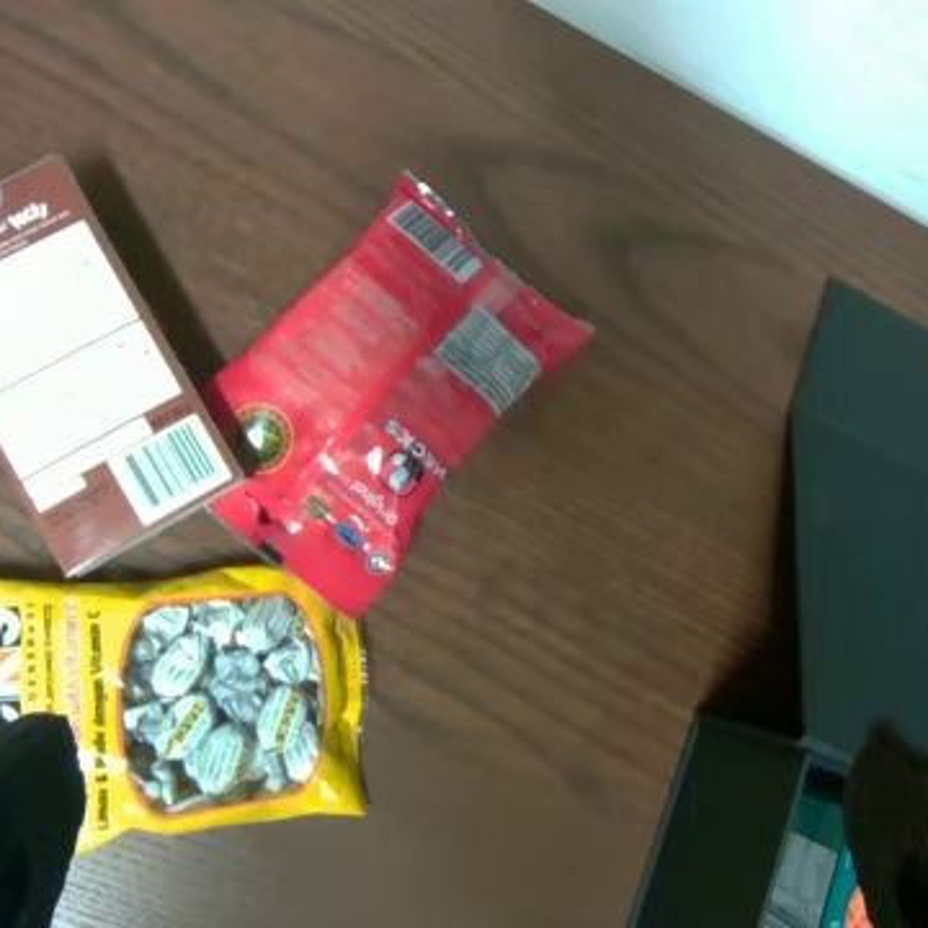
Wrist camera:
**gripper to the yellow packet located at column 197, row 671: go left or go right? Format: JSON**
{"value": "left"}

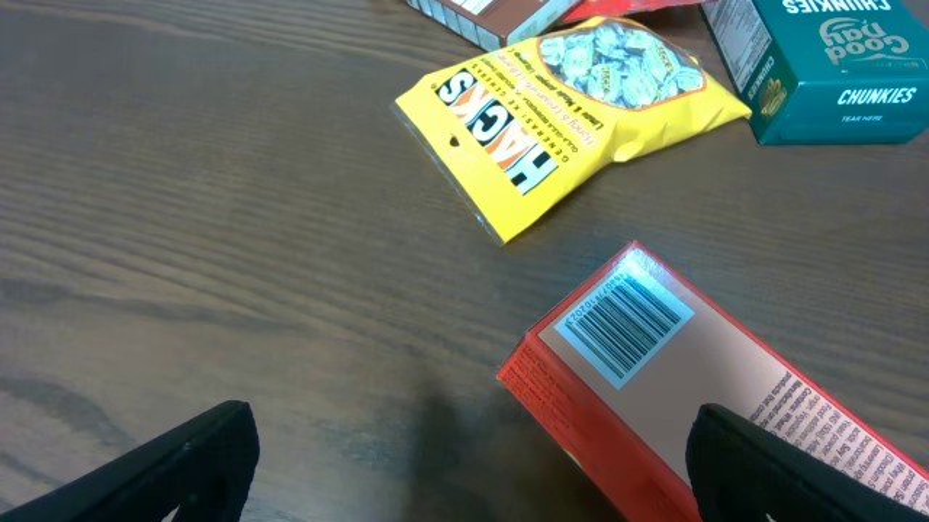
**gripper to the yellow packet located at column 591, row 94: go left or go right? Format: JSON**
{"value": "right"}

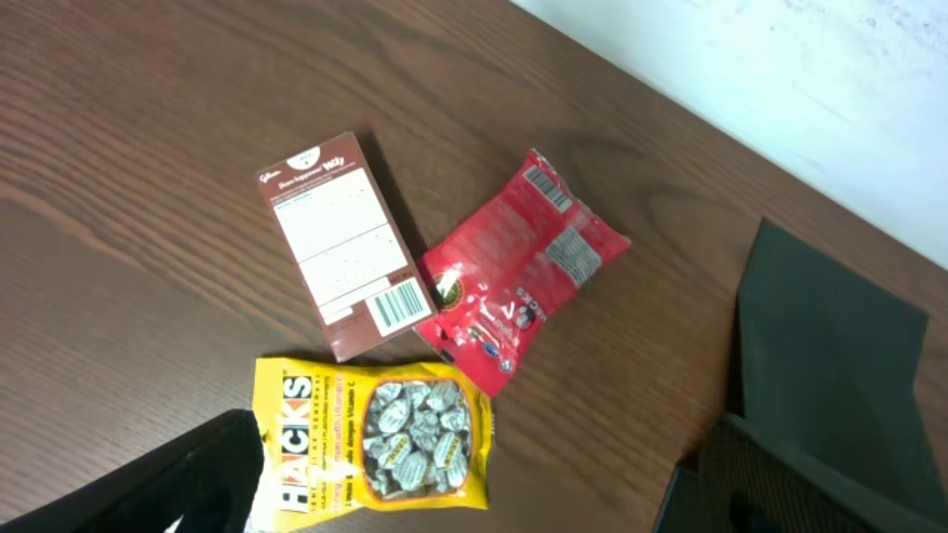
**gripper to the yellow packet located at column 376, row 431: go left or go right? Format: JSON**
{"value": "left"}

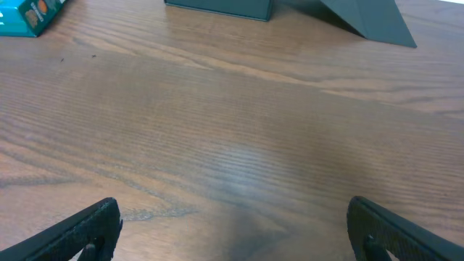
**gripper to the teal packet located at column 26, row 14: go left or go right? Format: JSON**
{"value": "left"}

